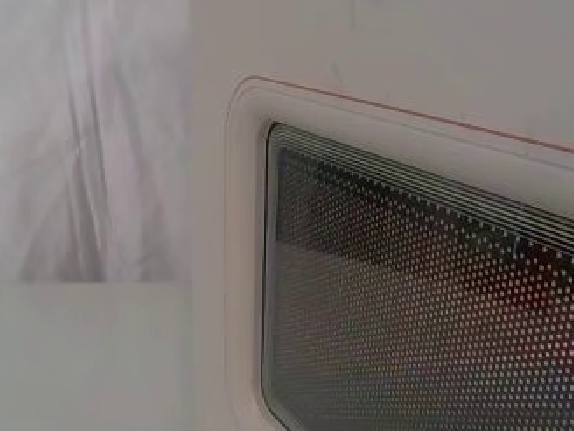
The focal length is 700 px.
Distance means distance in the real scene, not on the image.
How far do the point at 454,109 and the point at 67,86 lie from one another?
53.3 centimetres

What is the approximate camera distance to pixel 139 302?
60.1cm

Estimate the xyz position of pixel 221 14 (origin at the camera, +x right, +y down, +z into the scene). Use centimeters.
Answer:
(-2.6, -7.9, 28.4)

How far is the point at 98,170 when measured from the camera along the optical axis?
26.59 inches

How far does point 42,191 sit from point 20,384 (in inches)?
10.02

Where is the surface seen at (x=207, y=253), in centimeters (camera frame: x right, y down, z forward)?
(-3.7, 1.8, 32.5)

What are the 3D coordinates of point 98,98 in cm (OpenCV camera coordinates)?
(-17.5, -10.7, 65.8)

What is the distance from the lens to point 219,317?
12.80 inches

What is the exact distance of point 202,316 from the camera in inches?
13.33

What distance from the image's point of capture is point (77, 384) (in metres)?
0.469

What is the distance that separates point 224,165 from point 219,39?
0.051 metres

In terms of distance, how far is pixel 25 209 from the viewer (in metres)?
0.678

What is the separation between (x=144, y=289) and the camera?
0.628 meters

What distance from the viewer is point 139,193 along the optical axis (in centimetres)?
68.5

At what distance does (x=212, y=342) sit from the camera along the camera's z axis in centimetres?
33.5

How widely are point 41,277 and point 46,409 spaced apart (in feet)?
0.925
